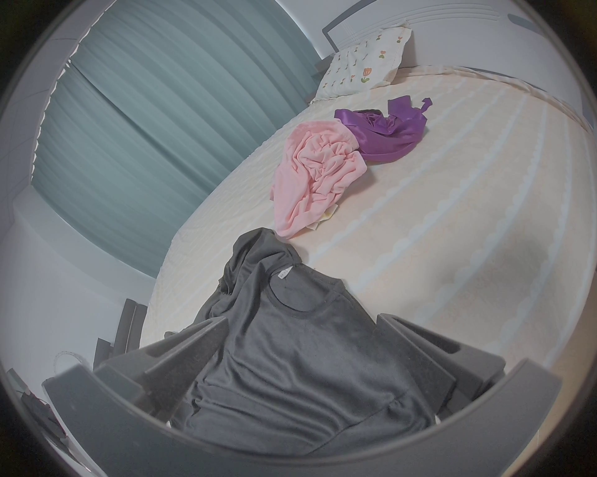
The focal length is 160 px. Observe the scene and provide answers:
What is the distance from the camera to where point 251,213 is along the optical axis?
478 millimetres

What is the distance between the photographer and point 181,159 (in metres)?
1.18

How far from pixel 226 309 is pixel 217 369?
11.8 centimetres

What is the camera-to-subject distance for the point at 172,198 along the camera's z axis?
1.37 metres

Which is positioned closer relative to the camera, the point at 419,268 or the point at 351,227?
the point at 419,268

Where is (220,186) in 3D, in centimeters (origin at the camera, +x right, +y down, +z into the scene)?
(-55.0, -37.9, 105.1)

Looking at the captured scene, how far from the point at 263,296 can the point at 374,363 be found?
19.2cm

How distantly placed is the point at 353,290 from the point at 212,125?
158.6 cm

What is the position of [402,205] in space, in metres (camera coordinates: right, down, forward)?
(0.153, -0.049, 0.208)

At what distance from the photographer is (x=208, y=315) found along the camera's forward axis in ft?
1.02

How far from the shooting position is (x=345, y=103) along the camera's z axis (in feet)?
1.88

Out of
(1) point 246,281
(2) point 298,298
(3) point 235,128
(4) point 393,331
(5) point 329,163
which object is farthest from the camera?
(3) point 235,128

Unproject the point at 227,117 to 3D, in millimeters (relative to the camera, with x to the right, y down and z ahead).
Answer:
(-598, -1028, 1091)

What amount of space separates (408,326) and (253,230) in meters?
0.35

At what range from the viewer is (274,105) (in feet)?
3.73

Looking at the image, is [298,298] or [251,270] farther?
[251,270]

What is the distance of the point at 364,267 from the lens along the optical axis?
19.8 centimetres

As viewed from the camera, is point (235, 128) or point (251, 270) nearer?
point (251, 270)

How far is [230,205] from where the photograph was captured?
650mm

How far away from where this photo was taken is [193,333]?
6.4cm

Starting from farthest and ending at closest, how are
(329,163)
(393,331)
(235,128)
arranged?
(235,128) > (329,163) > (393,331)

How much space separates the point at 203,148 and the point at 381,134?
149.7 centimetres

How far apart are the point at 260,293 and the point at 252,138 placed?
1457mm
